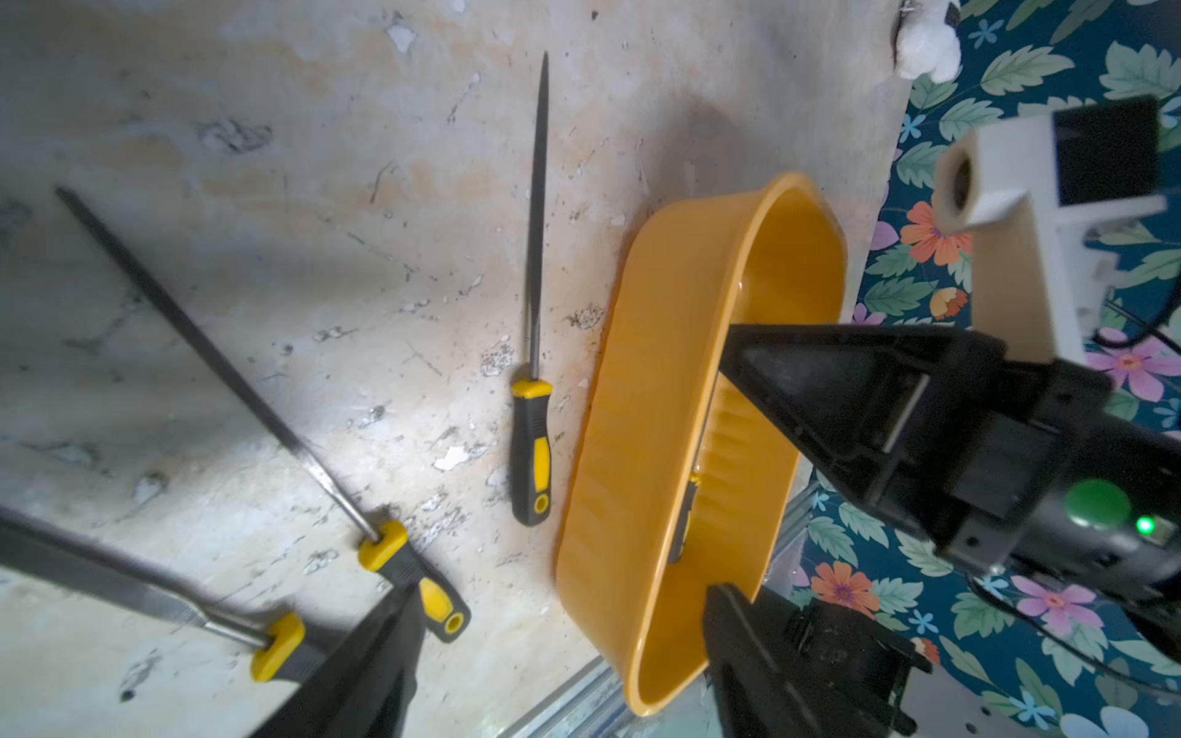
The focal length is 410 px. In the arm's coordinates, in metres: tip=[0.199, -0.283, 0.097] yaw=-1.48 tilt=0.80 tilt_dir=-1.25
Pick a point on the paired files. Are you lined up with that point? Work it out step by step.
Paired files: pixel (389, 550)
Spot straight below the gripper: (408, 466)
Error right in the picture ≈ -0.014 m
Error up in the picture ≈ -0.021 m
Picture right, in the arm's axes = (cos(yaw), sin(yaw)) = (cos(-1.48), sin(-1.48)) = (0.091, -0.996)
Picture up, in the arm's axes = (-sin(yaw), cos(yaw)) = (0.996, 0.091)
Move = error right × picture right + error up × picture up = -0.014 × (0.091, -0.996) + (-0.021) × (0.996, 0.091) = (-0.022, 0.012) m
New position = tip + move = (0.199, -0.283) + (-0.022, 0.012) = (0.177, -0.271) m
Length of the move = √((-0.022)² + 0.012²) = 0.025 m
Lined up (within 0.02 m)? 0.025 ≥ 0.02, so no
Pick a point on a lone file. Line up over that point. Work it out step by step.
Lone file: pixel (531, 448)
Spot straight below the gripper: (408, 466)
Error right in the picture ≈ 0.046 m
Error up in the picture ≈ -0.004 m
Picture right, in the arm's axes = (cos(yaw), sin(yaw)) = (cos(-1.48), sin(-1.48)) = (0.091, -0.996)
Picture up, in the arm's axes = (-sin(yaw), cos(yaw)) = (0.996, 0.091)
Move = error right × picture right + error up × picture up = 0.046 × (0.091, -0.996) + (-0.004) × (0.996, 0.091) = (0.000, -0.046) m
New position = tip + move = (0.199, -0.283) + (0.000, -0.046) = (0.199, -0.329) m
Length of the move = √(0.000² + (-0.046)²) = 0.046 m
Already lined up (within 0.02 m)? 0.046 ≥ 0.02, so no
